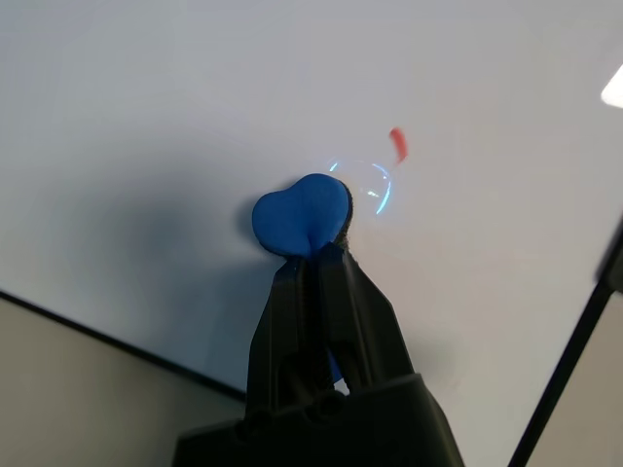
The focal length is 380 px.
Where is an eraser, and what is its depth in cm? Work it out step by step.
Location: (299, 214)
Opposite edges: (258, 239), (350, 196)
Span in pixels = sqrt((350 - 258)^2 + (239 - 196)^2) = 102 px
True span ≈ 3.5 cm
Distance = focal length * true span / span in pixels = 380 * 3.5 / 102 = 13.0 cm
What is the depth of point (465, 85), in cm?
14.7
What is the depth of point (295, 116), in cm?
15.5
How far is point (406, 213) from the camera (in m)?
0.158
